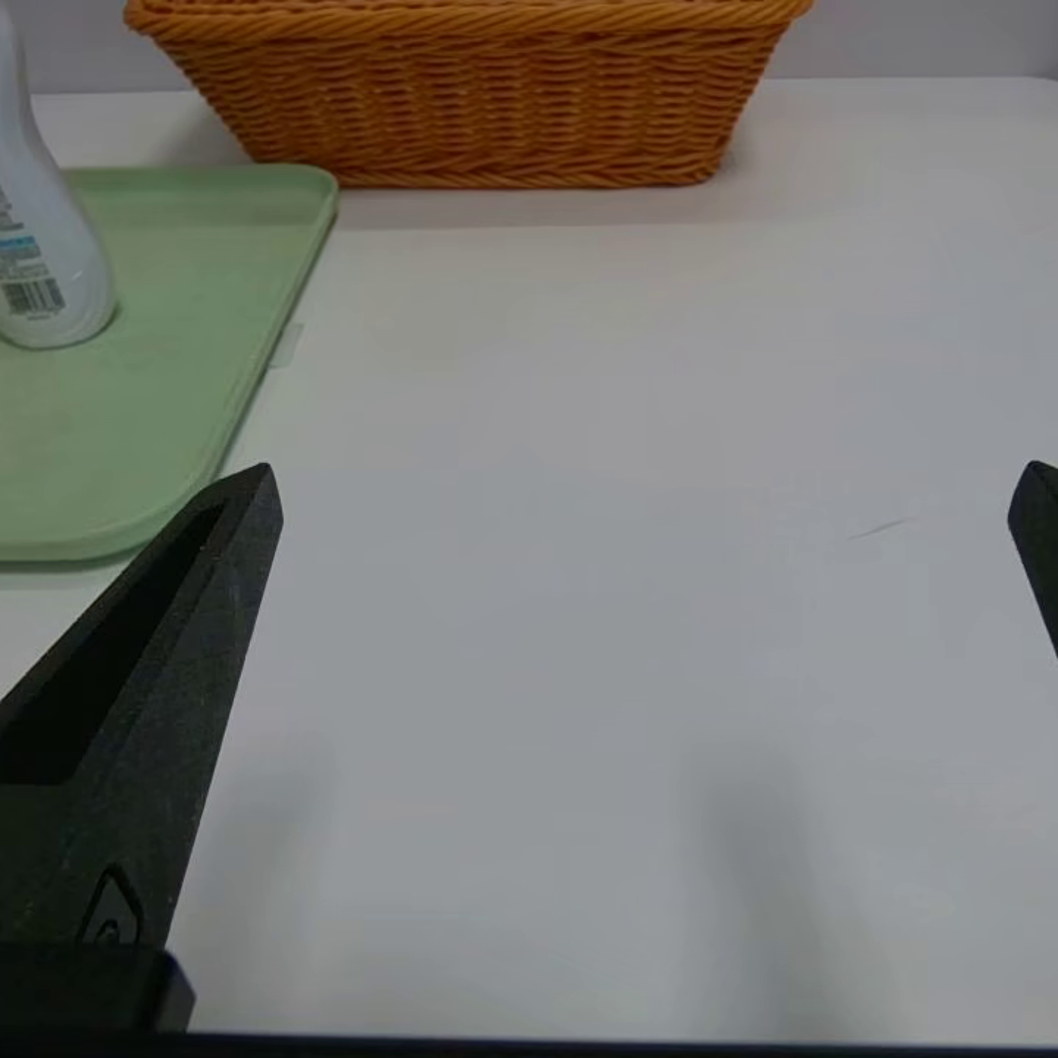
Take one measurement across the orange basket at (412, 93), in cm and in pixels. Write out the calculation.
Real size ≈ 24.1 cm
Edge pixels: (203, 94), (750, 94)
Size in the image = 750 − 203 = 547 px
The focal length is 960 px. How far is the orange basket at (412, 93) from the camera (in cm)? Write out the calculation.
Distance from the camera = focal length × real size ÷ size in the image = 960 × 24.1 ÷ 547 = 42.3 cm
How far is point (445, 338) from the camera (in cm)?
35.6
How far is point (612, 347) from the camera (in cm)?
34.9
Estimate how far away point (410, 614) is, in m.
0.251
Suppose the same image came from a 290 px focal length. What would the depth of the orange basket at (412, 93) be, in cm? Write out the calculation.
Distance from the camera = focal length × real size ÷ size in the image = 290 × 24.1 ÷ 547 = 12.8 cm
